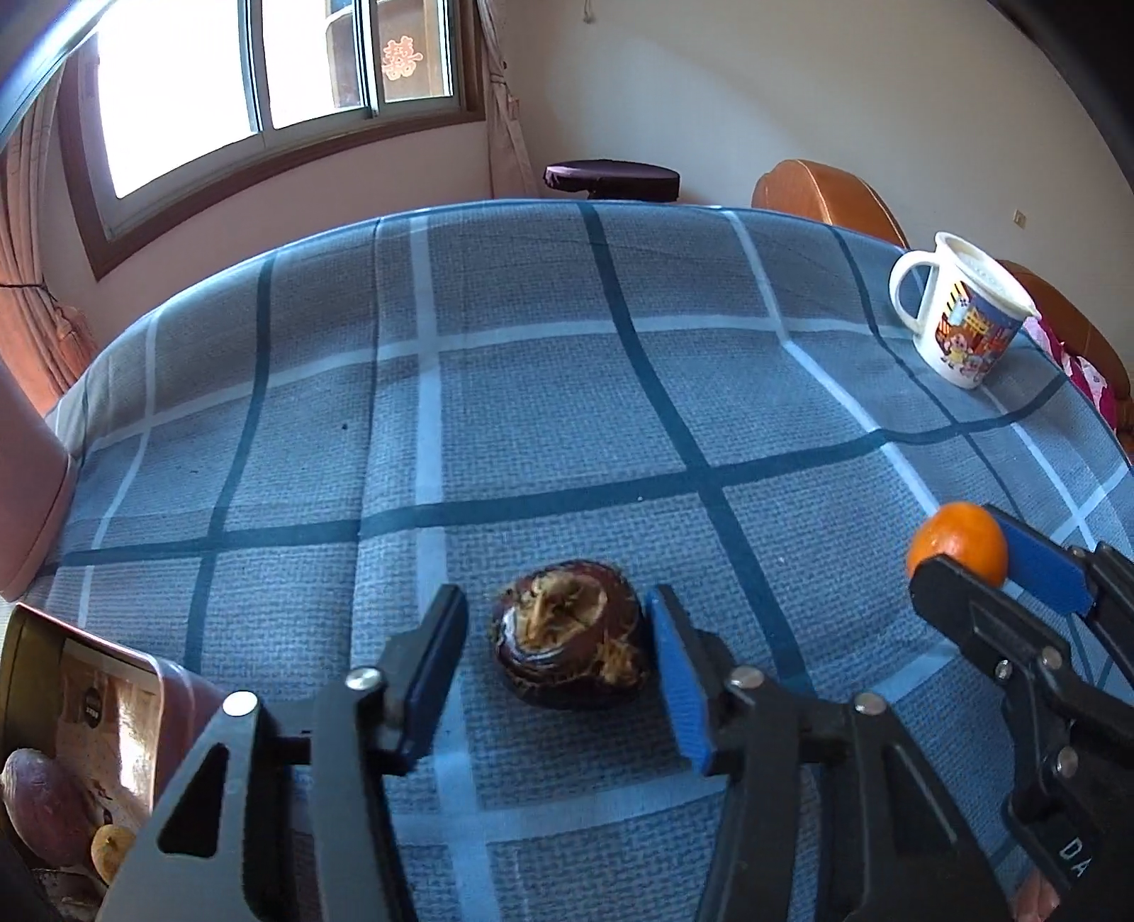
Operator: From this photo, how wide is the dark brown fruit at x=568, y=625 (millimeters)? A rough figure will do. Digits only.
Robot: 38
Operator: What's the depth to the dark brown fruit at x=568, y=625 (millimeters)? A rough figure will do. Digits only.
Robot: 99
